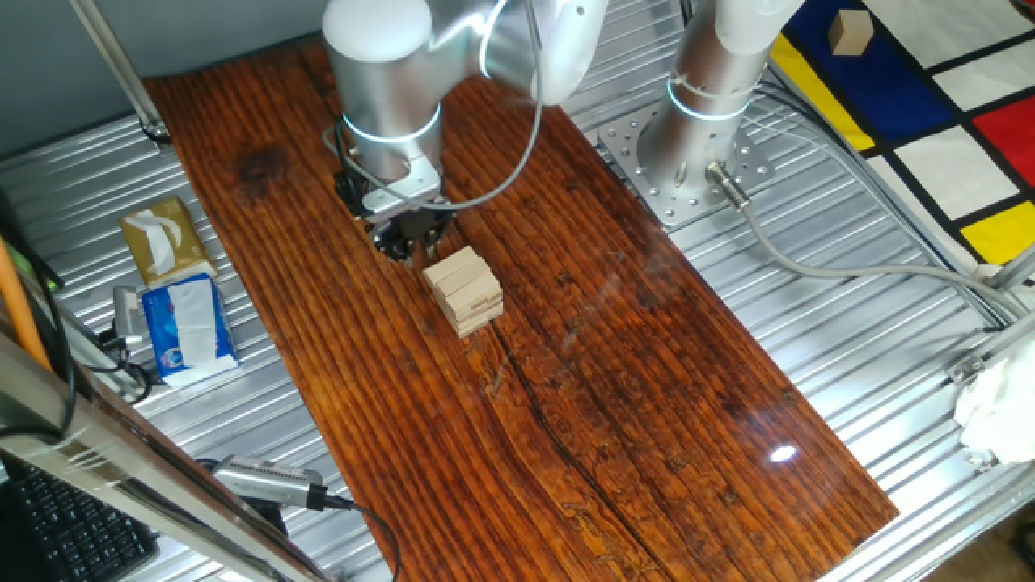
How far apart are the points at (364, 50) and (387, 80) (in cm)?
3.9
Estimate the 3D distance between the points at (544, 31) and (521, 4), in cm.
3.4
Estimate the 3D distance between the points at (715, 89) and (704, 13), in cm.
11.1
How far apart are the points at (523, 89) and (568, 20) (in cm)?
8.1
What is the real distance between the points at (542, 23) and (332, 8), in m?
0.190
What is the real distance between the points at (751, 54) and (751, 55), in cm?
0.3
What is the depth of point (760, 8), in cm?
89.8
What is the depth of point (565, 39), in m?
0.686
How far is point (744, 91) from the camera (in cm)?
104.0
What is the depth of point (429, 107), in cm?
73.7
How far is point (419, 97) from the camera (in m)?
0.711
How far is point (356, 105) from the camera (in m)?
0.708
